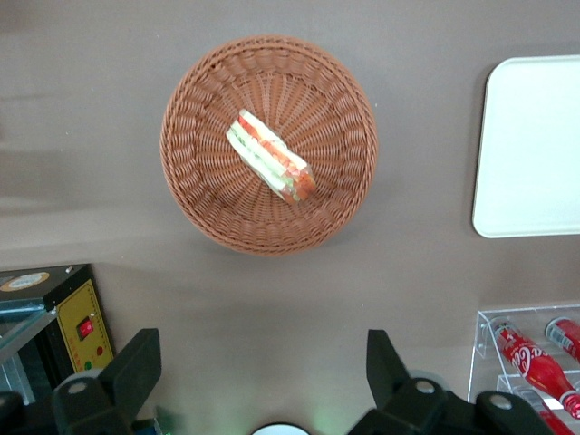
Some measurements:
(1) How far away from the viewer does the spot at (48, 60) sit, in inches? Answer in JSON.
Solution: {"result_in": 19.2}
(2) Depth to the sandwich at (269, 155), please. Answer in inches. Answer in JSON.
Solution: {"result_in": 17.0}
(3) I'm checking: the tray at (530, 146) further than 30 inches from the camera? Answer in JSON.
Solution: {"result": false}
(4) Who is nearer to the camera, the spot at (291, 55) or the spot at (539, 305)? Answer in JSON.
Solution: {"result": "spot at (291, 55)"}
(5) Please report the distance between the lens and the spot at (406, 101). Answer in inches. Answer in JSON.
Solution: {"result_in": 20.1}
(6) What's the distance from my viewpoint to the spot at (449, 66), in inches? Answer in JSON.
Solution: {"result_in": 19.6}
